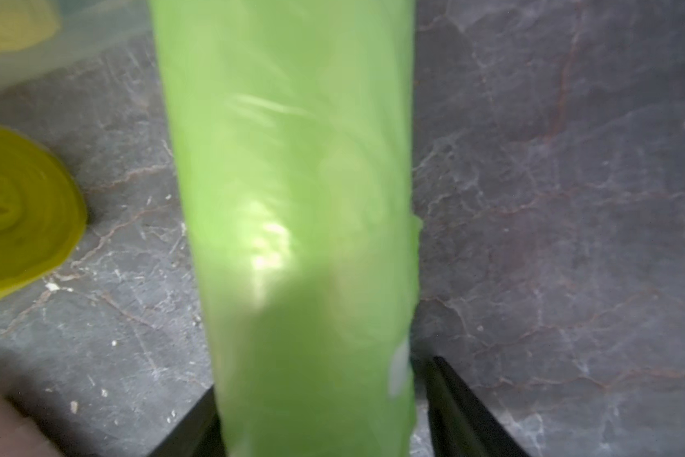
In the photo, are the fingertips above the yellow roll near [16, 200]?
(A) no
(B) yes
(A)
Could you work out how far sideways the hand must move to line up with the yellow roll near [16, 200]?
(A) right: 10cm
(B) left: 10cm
(B)
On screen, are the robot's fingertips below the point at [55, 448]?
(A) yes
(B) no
(B)
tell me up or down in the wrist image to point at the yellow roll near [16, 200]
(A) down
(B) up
(B)
